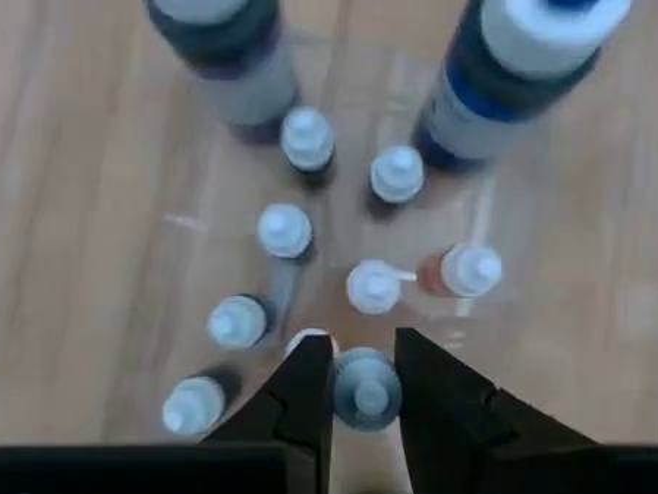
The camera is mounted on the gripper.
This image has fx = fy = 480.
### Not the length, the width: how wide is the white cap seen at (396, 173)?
~16 millimetres

